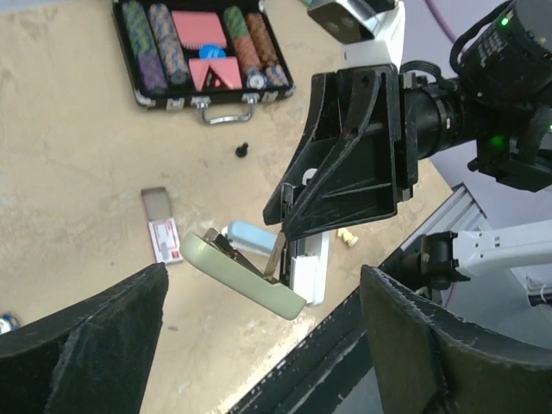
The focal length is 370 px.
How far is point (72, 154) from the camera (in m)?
0.550
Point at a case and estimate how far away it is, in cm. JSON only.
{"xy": [179, 97], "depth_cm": 61.2}
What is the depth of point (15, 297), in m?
0.465
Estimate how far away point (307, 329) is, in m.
0.608
